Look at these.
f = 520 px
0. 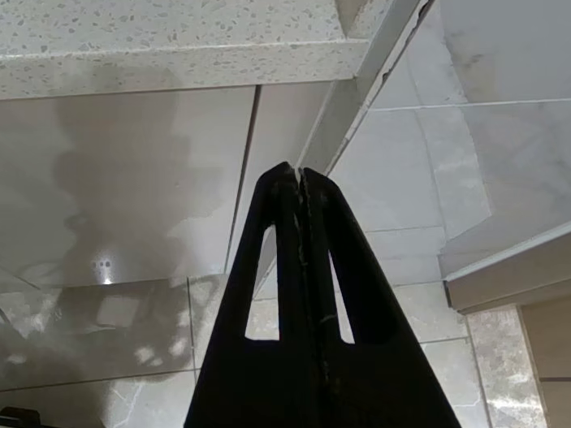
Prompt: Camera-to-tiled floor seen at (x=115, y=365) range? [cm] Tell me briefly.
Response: Somewhere near 108.9 cm.

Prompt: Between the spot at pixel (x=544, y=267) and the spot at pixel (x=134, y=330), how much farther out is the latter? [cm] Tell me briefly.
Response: Estimated 22.3 cm.

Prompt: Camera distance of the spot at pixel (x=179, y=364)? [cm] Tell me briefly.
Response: Close to 111.3 cm.

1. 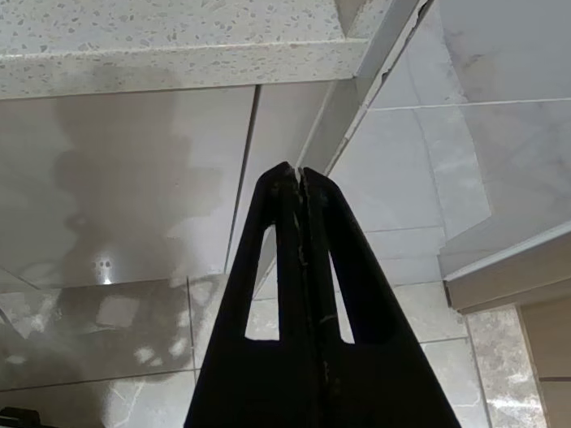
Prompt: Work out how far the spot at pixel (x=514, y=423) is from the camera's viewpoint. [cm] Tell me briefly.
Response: 114.4 cm.

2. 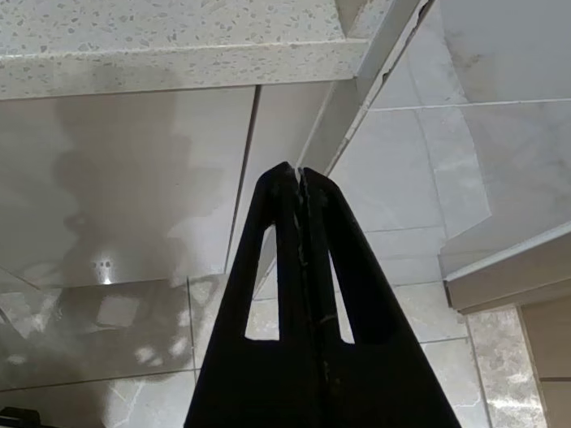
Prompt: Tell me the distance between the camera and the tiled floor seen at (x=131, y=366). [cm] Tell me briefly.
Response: 109.5 cm from the camera.

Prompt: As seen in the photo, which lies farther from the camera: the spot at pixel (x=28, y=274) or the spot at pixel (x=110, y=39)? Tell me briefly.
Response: The spot at pixel (x=28, y=274) is the farther one.

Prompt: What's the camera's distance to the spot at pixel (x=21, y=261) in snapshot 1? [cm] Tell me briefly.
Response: Roughly 80.6 cm from the viewpoint.

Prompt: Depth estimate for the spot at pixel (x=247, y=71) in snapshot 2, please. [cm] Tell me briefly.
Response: Somewhere near 30.7 cm.

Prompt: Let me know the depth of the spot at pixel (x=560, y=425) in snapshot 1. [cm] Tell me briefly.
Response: I'd estimate 113.7 cm.

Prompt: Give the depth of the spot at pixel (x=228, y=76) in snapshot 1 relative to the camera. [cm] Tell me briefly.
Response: About 31.0 cm from the camera.

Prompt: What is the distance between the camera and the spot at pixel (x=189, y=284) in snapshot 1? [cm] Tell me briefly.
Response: It's about 115.0 cm away.

